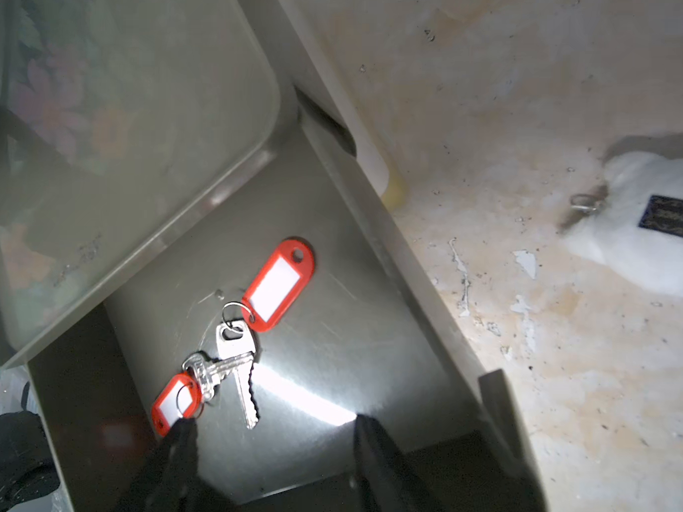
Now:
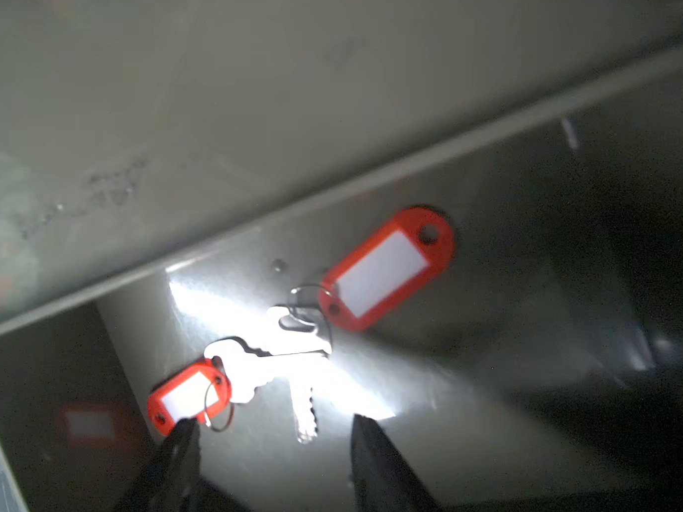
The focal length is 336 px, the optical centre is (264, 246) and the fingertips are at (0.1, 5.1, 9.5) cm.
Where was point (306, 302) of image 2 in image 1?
[236, 317]
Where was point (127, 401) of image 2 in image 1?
[141, 415]
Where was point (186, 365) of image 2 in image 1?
[171, 377]
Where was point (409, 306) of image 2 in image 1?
[294, 309]
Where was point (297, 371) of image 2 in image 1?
[239, 369]
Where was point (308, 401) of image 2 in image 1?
[249, 393]
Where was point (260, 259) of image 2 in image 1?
[207, 291]
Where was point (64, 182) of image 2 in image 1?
[70, 251]
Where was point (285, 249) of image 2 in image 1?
[220, 281]
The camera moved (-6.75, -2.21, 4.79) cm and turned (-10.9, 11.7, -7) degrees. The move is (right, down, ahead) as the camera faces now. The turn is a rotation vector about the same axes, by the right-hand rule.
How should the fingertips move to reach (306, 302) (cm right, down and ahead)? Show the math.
In image 1: (236, 317)
Lens distortion: small
With the camera's turn undone = (236, 317) rotated by (10.9, -11.7, 7) degrees = (161, 245)
Shift in x = 161 - 306 = -145 px
Pixels from centre = 161 - 264 = -103 px
Depth = (focal length * move right - pixels from centre * move ahead) / shift = (336 * (-6.75) - (-103) * 4.79) / (-145) = (-2268 - (-493.37)) / (-145) = -1774.63 / (-145) = 12.2 cm
Right of the camera: about 1.5 cm
Down from the camera: about 1.9 cm
From the fingertips = (right, down, depth) - fingertips = (1.5, 1.9, 12.2) - (0.1, 5.1, 9.5) = (1.4, -3.2, 2.7) cm
Between the fingers? no
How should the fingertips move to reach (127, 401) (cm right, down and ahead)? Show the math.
In image 1: (141, 415)
Lens distortion: small
With the camera's turn undone = (141, 415) rotated by (10.9, -11.7, 7) degrees = (51, 334)
Shift in x = 51 - 127 = -76 px
Pixels from centre = 51 - 264 = -213 px
Depth = (focal length * move right - pixels from centre * move ahead) / shift = (336 * (-6.75) - (-213) * 4.79) / (-76) = (-2268 - (-1020.27)) / (-76) = -1247.73 / (-76) = 16.4 cm
Right of the camera: about -6.8 cm
Down from the camera: about 7.1 cm
From the fingertips = (right, down, depth) - fingertips = (-6.8, 7.1, 16.4) - (0.1, 5.1, 9.5) = (-6.9, 2.0, 6.9) cm
Between the fingers? no
